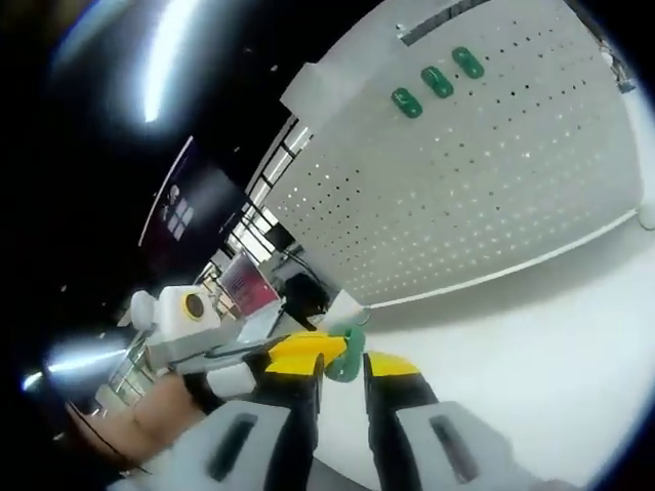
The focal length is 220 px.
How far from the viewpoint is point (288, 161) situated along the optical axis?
4.10 m

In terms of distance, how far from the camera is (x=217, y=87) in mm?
1673

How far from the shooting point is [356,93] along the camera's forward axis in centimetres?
24.1

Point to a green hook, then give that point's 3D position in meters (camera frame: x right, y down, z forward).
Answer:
[349,353], at (0.013, 0.069, 0.126)

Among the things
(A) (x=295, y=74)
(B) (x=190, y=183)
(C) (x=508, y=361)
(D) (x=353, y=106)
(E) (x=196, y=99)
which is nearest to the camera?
(C) (x=508, y=361)

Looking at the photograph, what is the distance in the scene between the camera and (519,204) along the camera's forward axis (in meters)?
0.21

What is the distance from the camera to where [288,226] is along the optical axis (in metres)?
0.49

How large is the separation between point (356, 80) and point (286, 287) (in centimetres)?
280.3

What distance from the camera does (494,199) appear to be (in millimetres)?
230

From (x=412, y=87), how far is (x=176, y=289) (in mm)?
334

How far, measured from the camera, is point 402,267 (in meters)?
0.40

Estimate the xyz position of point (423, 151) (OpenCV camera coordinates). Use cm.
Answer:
(12.6, -12.7, 24.9)

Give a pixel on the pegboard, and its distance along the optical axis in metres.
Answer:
[491,194], 0.229 metres

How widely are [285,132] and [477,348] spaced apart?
4.21m

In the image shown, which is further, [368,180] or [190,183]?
[190,183]

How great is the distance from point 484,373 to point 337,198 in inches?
14.22

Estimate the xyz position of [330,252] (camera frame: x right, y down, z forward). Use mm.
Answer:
(7, 16, 476)

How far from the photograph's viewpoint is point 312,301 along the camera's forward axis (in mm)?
2687

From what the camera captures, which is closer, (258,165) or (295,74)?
(295,74)
